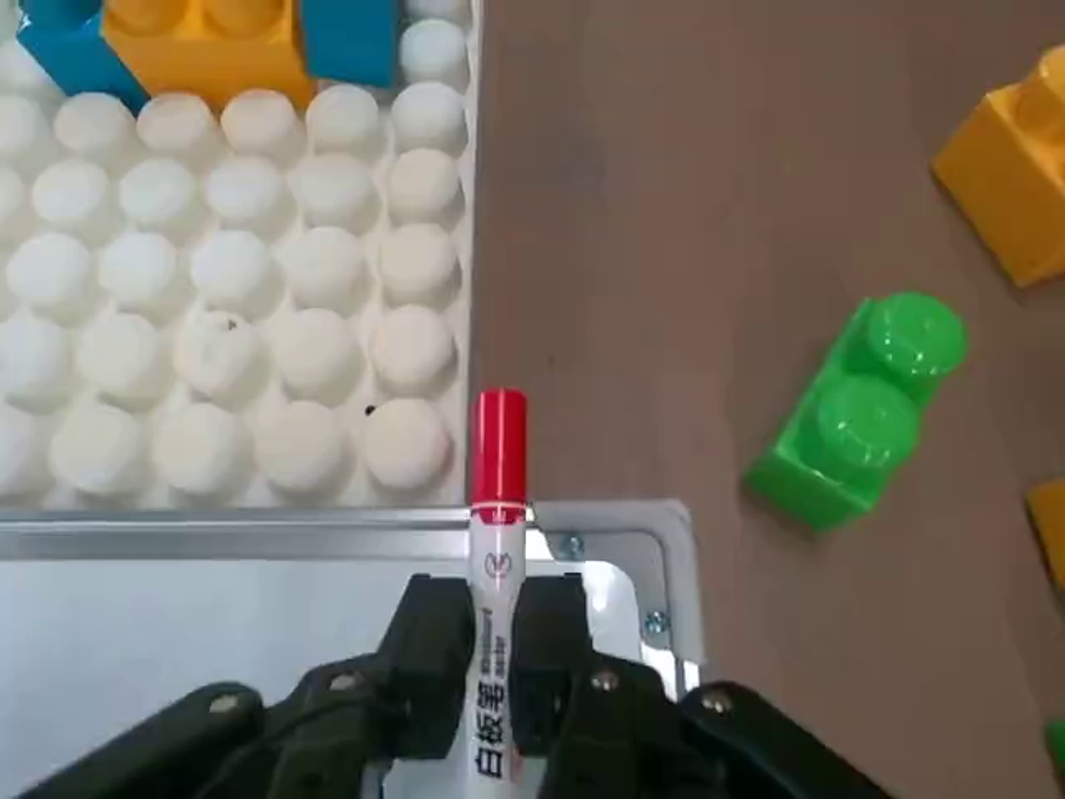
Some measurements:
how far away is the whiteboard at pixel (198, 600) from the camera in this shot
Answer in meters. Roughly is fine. 0.18 meters
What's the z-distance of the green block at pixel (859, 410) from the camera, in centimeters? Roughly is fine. 17 centimeters
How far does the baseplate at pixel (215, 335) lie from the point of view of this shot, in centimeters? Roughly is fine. 20 centimeters
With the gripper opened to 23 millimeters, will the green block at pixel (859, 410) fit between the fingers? no
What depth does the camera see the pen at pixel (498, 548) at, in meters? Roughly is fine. 0.14 meters
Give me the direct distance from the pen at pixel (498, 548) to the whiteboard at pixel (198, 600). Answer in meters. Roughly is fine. 0.11 meters
